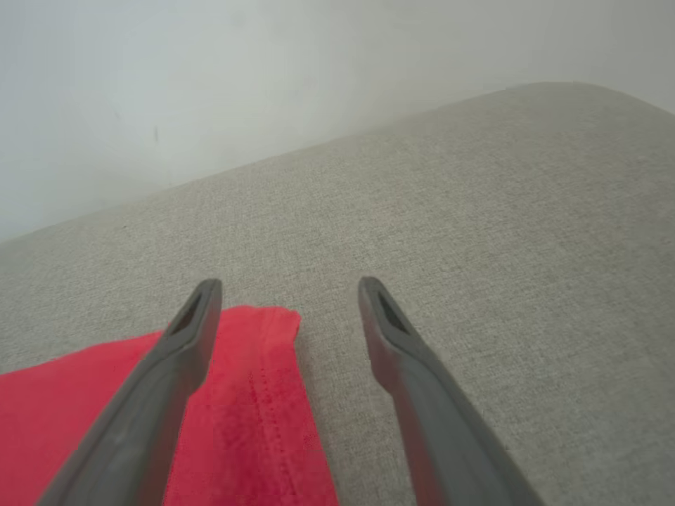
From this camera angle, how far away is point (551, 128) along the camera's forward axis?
0.841 feet

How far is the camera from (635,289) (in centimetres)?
15.2

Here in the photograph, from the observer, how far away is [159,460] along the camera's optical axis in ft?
0.20

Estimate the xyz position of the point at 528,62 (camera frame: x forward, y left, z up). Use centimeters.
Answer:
(42.2, -21.5, 21.5)

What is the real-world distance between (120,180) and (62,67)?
12.8 centimetres

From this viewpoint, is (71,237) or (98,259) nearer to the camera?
(98,259)

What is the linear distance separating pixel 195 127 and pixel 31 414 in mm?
334

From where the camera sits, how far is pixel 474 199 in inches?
8.08

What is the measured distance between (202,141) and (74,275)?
0.25 m

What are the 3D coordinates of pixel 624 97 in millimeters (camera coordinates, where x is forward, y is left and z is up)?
(290, -222, 121)

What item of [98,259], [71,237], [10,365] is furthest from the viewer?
[71,237]

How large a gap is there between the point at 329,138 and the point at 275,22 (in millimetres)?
132

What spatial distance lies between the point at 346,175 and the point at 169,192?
143 mm

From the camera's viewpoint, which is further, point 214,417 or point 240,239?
point 240,239

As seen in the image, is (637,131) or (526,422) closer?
(526,422)

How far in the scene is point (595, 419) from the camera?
0.12 meters

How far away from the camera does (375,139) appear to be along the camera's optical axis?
0.28 meters

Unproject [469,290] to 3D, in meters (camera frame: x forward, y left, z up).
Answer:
(0.159, -0.058, -0.017)

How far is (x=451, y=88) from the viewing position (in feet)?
1.38

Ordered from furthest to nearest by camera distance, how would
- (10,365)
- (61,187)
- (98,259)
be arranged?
(61,187) → (98,259) → (10,365)

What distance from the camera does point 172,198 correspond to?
25.8 centimetres

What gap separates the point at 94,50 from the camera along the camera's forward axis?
0.32 m

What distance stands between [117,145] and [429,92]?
1.191 ft
